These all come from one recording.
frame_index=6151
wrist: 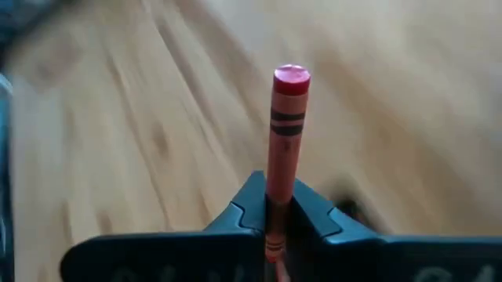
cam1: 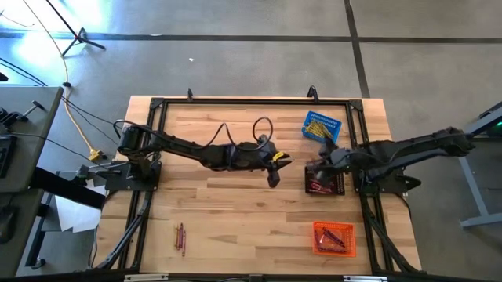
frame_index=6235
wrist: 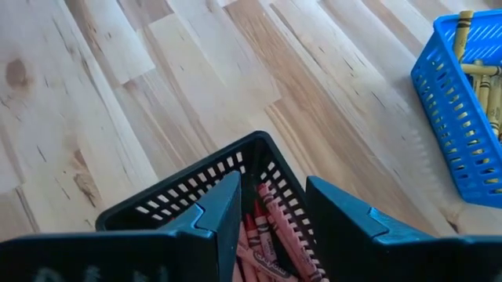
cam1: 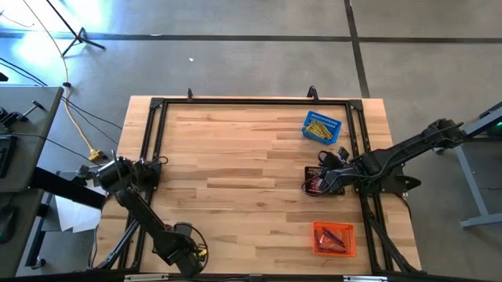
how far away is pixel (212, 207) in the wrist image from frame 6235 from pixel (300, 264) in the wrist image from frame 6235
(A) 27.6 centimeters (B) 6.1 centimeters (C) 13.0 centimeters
(C)

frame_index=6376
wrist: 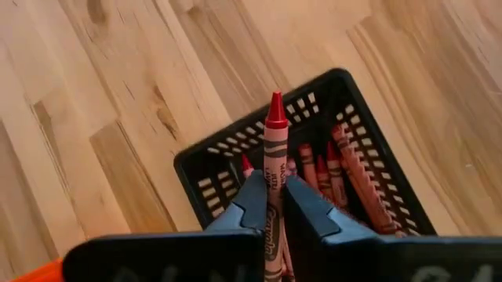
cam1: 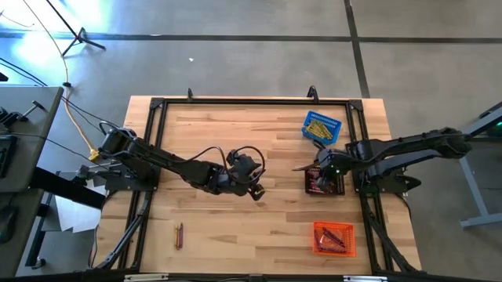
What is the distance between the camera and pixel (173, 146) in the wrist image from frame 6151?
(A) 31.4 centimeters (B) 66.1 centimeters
(A)

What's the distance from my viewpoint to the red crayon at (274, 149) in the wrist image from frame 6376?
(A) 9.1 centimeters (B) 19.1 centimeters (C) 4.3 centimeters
(A)

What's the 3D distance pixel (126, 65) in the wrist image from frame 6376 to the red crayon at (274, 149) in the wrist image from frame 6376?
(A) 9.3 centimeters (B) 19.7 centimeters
(B)

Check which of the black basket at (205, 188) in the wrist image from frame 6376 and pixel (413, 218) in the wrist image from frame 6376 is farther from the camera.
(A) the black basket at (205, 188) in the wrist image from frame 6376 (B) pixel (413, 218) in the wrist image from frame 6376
(A)

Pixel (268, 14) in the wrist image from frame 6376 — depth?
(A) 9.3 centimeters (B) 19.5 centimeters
(B)

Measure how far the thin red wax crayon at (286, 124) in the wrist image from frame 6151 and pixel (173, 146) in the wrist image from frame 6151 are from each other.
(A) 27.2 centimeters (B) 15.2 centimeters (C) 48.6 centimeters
(A)

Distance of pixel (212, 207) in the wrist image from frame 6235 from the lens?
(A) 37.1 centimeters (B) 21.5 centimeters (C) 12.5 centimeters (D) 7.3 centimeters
(D)

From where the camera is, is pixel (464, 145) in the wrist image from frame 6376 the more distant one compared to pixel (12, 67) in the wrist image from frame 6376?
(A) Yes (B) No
(B)

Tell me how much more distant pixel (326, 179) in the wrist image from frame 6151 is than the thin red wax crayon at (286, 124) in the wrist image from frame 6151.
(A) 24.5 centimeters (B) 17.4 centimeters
(B)

